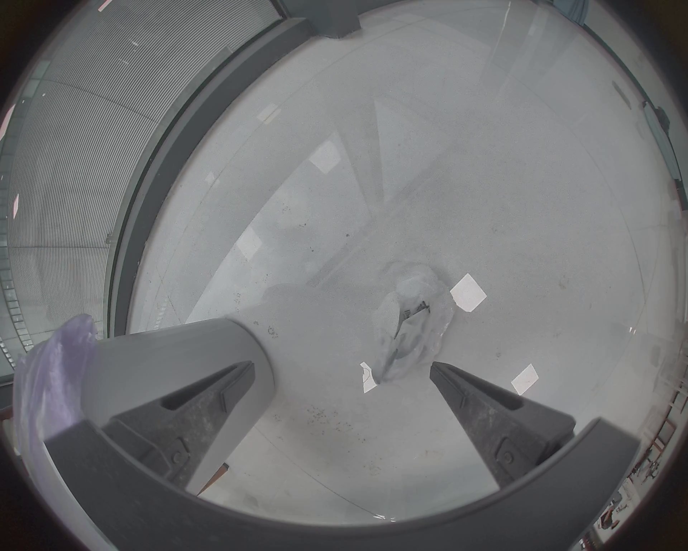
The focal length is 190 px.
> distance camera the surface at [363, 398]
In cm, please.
about 21.6 centimetres
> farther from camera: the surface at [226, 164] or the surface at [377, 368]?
the surface at [226, 164]
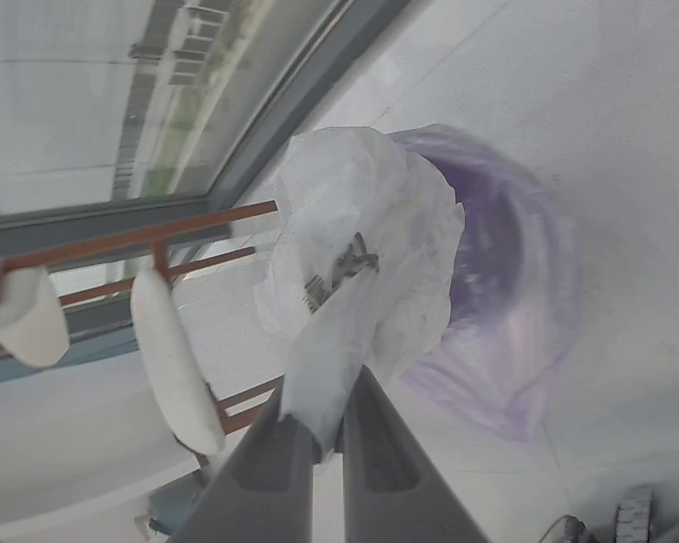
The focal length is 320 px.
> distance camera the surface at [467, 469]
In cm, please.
about 69.4 centimetres
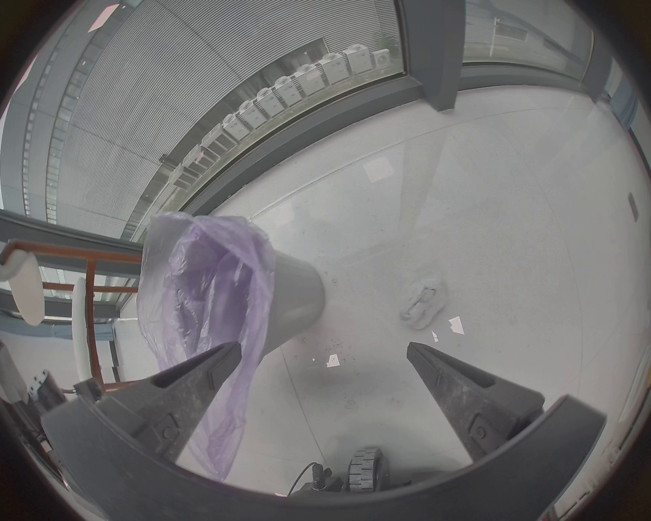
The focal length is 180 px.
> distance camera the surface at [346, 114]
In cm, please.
about 40.4 centimetres
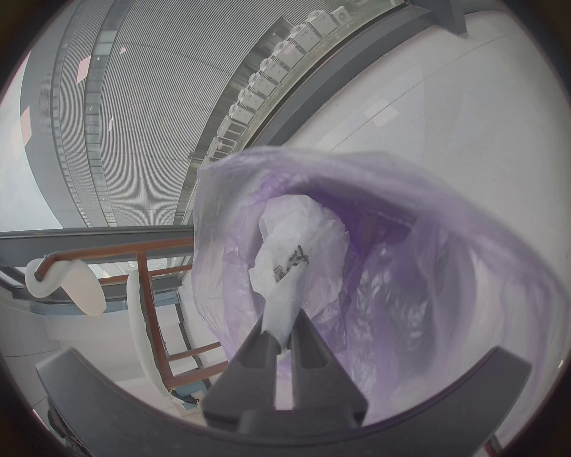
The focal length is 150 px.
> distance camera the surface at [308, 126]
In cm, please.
about 39.0 centimetres
